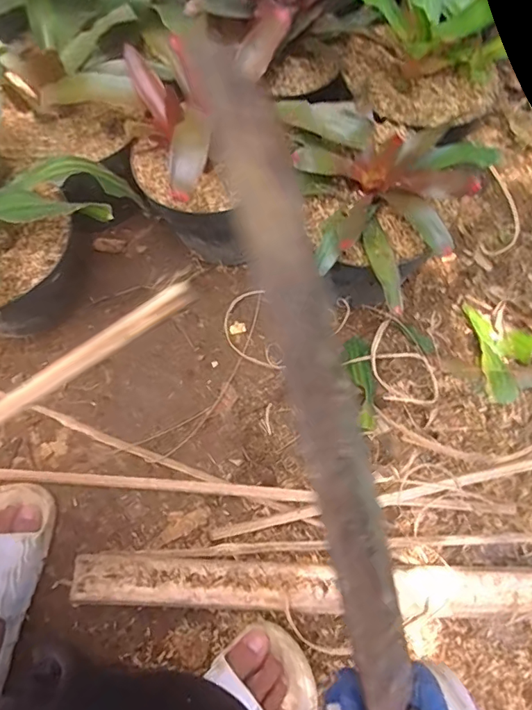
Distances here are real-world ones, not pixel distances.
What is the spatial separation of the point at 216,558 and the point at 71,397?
294mm

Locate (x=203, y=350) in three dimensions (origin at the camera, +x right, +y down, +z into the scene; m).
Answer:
(-0.088, -0.006, 0.700)

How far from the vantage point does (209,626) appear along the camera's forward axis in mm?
549

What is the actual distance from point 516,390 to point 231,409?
0.373 m

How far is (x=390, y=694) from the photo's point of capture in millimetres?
199

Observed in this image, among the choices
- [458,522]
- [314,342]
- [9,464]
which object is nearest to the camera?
[314,342]

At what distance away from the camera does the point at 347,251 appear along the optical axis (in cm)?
57.0

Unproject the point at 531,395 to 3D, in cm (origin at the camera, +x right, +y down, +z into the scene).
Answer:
(34.1, 5.2, 63.3)

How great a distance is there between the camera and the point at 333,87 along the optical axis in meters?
0.695

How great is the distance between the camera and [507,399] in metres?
0.635

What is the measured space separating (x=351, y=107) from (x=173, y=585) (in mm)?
585

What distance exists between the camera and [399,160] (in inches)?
22.37

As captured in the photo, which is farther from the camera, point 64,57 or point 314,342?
point 64,57

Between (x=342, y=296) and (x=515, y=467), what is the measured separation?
289mm

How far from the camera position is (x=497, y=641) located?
53.2 cm

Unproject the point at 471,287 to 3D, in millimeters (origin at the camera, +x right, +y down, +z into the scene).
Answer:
(300, -99, 719)

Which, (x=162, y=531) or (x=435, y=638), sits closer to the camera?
(x=435, y=638)

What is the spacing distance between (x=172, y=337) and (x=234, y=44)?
38.1 cm

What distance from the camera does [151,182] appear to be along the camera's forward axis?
622mm

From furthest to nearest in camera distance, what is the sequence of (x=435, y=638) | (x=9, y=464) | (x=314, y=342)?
(x=9, y=464) → (x=435, y=638) → (x=314, y=342)

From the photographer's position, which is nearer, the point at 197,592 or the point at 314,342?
the point at 314,342

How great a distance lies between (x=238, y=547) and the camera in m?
0.572

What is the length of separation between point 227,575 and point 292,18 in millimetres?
681
